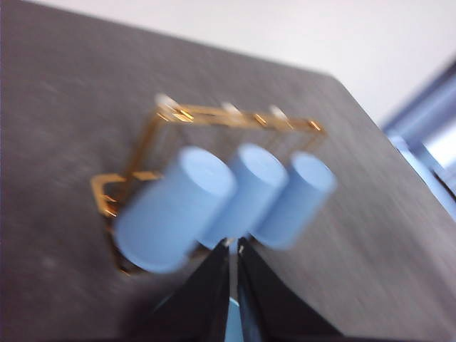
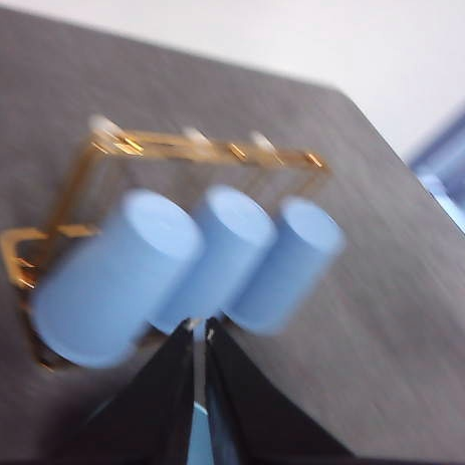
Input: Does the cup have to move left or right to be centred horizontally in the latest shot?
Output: right
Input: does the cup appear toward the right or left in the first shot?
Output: left
